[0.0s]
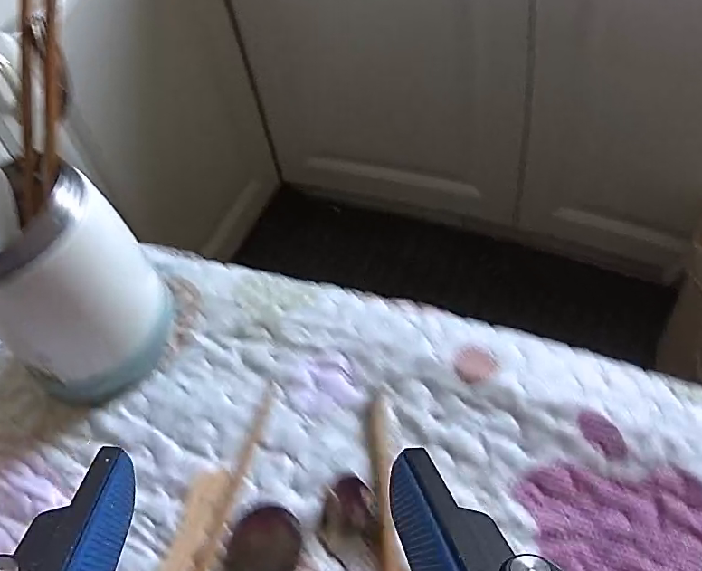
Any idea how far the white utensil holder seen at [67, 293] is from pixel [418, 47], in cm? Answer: Somewhere around 65.3 cm.
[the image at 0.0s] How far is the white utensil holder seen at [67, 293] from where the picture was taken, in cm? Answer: About 25.2 cm.
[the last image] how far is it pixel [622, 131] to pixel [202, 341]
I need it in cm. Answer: Around 67.3 cm.
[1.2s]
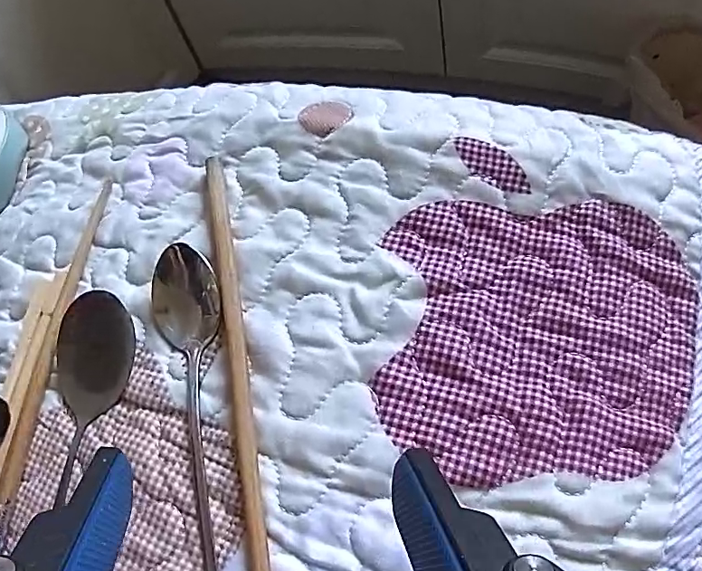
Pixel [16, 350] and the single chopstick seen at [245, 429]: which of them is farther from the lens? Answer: That would be pixel [16, 350].
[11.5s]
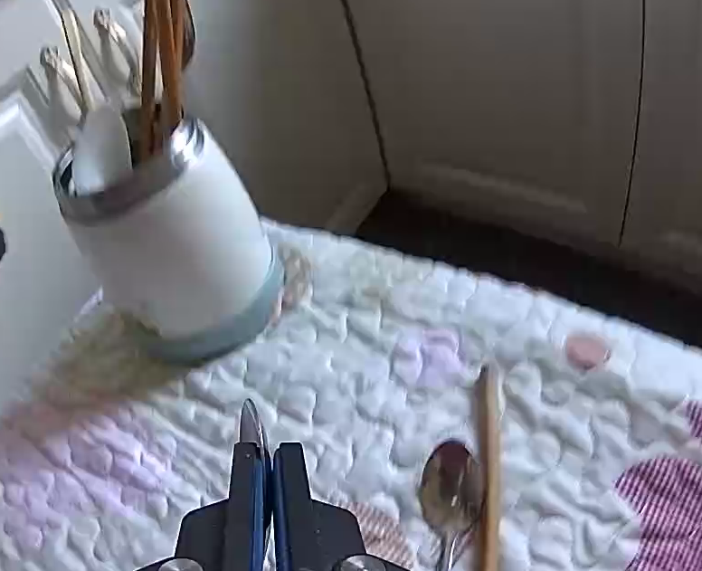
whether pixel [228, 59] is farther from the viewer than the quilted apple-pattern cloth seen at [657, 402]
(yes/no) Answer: Yes
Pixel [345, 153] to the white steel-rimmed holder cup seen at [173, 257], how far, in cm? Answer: roughly 71.0 cm
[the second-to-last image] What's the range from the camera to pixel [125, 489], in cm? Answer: Estimated at 10.4 cm.
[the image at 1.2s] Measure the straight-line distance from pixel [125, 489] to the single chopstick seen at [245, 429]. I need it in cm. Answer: Around 8.3 cm, point to point.
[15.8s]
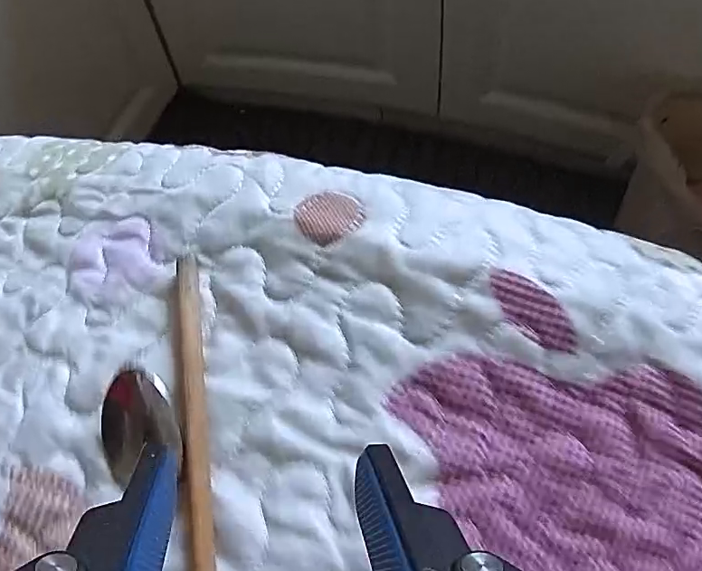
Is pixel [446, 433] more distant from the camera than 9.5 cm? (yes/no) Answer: Yes
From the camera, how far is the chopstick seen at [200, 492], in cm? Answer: Around 15.4 cm.
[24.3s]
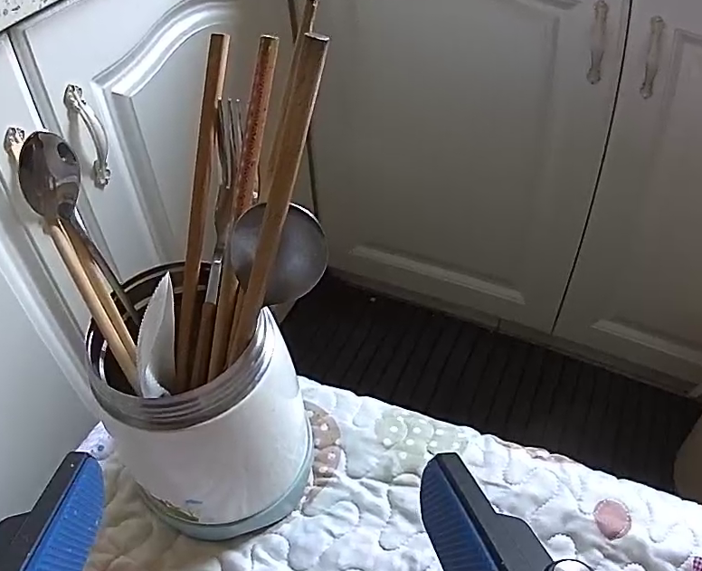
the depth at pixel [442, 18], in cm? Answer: Somewhere near 66.6 cm.
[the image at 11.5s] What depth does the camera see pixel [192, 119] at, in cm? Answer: Pixel [192, 119] sits about 27.2 cm away.
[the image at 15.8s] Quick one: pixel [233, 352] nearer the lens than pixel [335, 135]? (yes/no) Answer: Yes
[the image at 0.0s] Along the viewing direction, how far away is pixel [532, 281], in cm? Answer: Maybe 94.7 cm.
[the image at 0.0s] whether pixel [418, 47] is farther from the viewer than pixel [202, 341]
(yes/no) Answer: Yes
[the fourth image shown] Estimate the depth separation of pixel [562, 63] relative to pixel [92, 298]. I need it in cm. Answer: 49.7 cm.
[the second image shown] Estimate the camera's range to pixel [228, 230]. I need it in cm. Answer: Approximately 22.6 cm.
